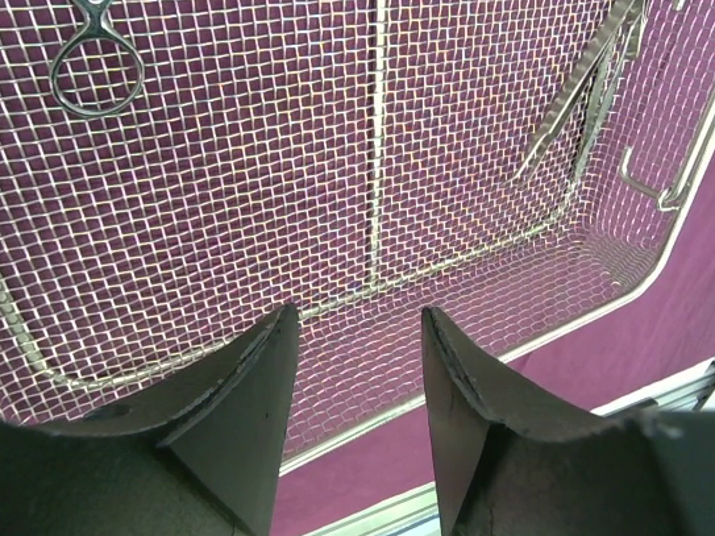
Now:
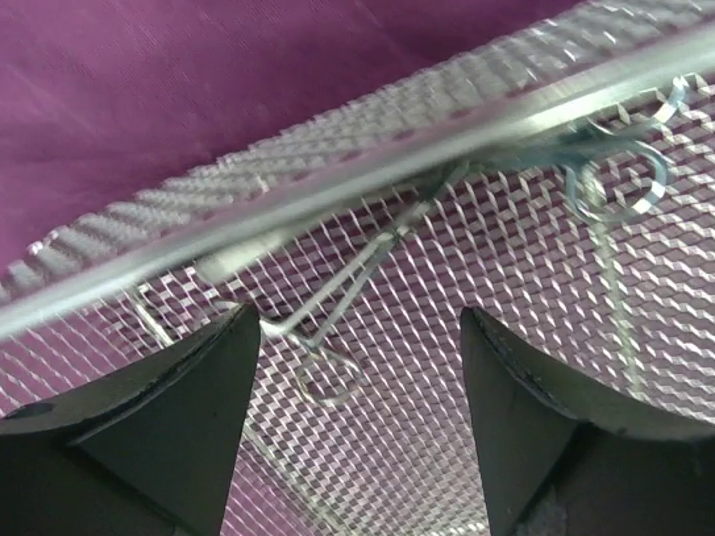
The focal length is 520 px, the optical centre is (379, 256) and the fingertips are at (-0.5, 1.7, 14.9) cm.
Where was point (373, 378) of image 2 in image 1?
[152, 93]
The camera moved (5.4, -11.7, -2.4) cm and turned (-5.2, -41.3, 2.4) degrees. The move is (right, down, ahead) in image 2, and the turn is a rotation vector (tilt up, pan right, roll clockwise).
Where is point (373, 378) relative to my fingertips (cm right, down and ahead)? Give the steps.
Same point in image 1: (152, 93)
Lens distortion: small
Without the rotation = (152, 93) rotated by (5.2, 41.3, -2.4) degrees = (537, 48)
Disparity in y = 48 − 378 = -330 px
Pixels from centre = 48 − 256 = -208 px
Depth = (focal length × move down − pixels from centre × move ahead) / disparity = (520 × (-11.7) − (-208) × (-2.4)) / (-330) = (-6084 − 499.2) / (-330) = -6583.2 / (-330) = 19.9 cm
Right of the camera = (x − centre x) × depth / focal length = (373 − 379) × 19.9 / 520 = -0.2 cm
Down from the camera = (y − centre y) × depth / focal length = (378 − 256) × 19.9 / 520 = 4.7 cm
From the fingertips = (right, down, depth) − fingertips = (-0.2, 4.7, 19.9) − (-0.5, 1.7, 14.9) = (0.3, 3.0, 5.0) cm
Between the fingers? no
